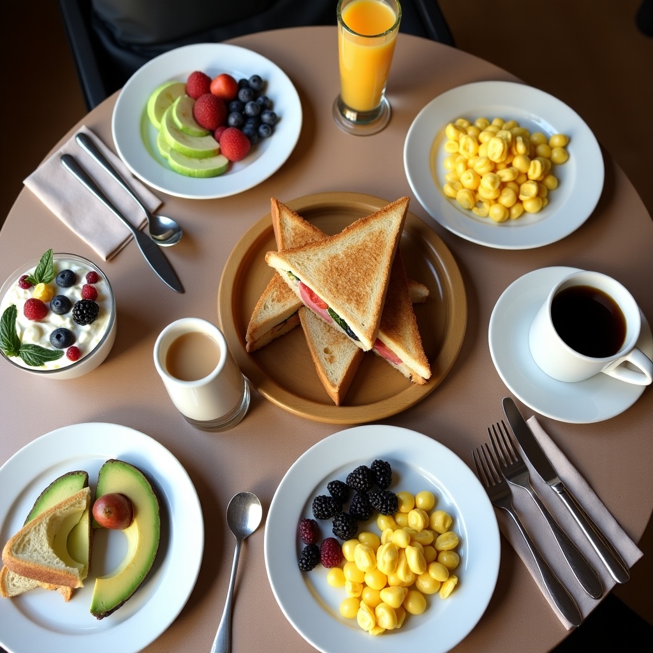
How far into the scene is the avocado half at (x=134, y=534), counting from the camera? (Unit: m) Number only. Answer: 0.823
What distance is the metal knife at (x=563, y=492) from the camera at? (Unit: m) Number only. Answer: 0.851
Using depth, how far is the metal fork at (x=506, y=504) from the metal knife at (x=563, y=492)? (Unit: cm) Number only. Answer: 5.6
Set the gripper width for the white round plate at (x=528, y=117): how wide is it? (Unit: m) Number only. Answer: 0.219
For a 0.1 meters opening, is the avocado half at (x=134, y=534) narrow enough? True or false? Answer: True
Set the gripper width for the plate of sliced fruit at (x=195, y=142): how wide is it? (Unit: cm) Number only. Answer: 21.0
